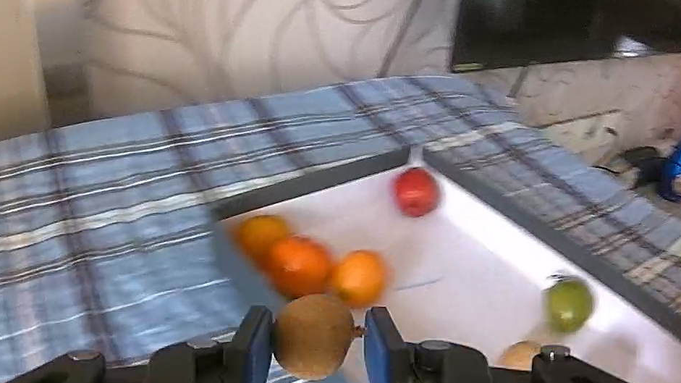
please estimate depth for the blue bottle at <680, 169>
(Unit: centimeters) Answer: 109.6 cm from the camera.
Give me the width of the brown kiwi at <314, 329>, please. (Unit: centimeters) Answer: Around 2.1 cm, I'd say.
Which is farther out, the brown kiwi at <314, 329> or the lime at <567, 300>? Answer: The lime is further away.
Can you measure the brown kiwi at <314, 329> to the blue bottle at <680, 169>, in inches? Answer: Around 51.2 in, point to point.
